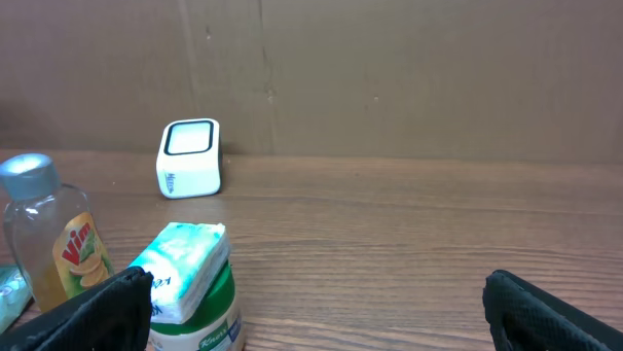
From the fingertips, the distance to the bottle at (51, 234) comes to 0.261 m.
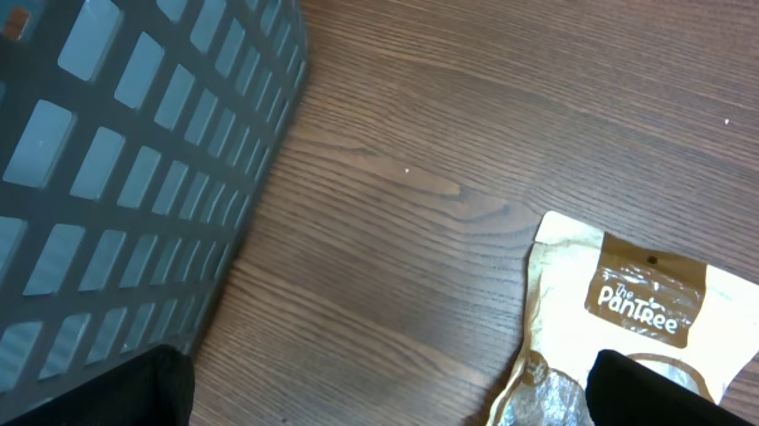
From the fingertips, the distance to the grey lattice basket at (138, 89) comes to 0.134 m.
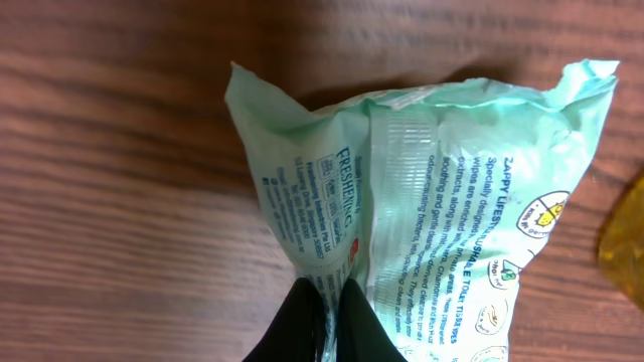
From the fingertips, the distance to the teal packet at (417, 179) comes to 0.044 m.
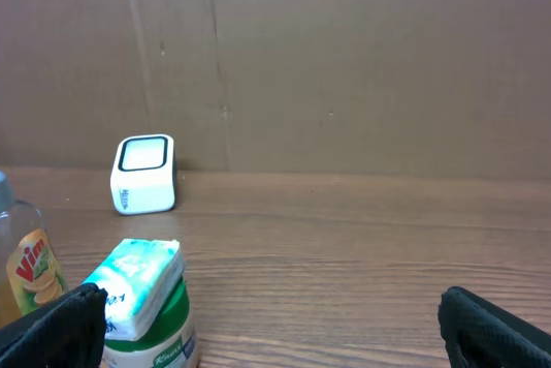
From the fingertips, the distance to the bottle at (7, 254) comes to 0.262 m.
